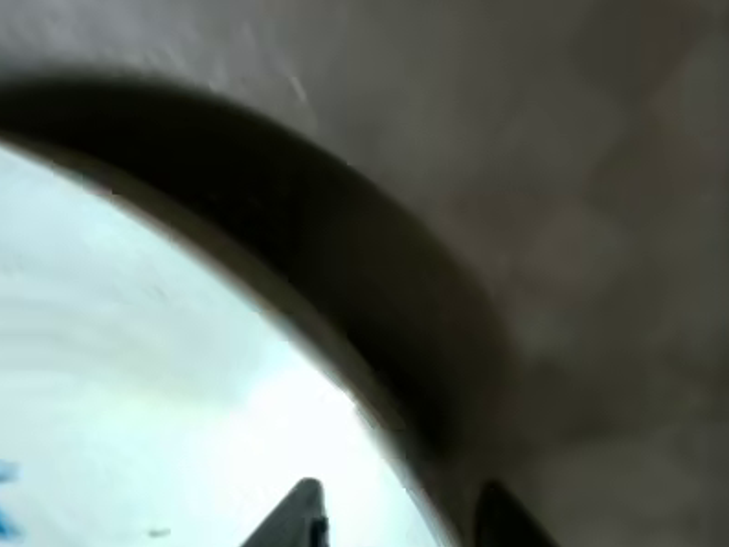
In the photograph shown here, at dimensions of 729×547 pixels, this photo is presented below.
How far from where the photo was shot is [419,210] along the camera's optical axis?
9.0 cm

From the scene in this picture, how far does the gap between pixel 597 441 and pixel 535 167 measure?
0.159 feet

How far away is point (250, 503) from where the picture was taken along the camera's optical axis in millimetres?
125

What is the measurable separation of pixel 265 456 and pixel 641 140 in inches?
3.46

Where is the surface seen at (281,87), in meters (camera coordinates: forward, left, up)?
(0.089, 0.012, 0.027)

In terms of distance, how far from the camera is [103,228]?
4.19 inches

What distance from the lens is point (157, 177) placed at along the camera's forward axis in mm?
103

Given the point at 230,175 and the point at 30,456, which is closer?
the point at 230,175

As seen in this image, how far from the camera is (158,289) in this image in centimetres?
10.8

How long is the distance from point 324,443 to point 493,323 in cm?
4.1

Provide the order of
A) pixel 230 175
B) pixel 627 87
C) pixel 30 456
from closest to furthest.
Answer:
pixel 627 87
pixel 230 175
pixel 30 456

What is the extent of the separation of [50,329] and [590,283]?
103mm

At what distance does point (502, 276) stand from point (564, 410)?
0.026m

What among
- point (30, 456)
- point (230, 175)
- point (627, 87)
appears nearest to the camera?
point (627, 87)

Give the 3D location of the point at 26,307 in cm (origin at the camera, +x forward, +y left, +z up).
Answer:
(12.1, 6.7, -0.7)

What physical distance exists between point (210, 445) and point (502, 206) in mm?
76

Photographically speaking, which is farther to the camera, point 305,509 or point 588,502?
point 588,502

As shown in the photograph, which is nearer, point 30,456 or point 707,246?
point 707,246

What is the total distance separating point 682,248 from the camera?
0.263ft

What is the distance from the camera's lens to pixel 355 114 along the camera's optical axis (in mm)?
87

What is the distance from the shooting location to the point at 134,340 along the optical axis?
4.55 inches

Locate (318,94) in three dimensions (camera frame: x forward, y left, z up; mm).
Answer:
(88, 6, 26)

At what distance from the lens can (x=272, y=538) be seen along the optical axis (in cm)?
7.1
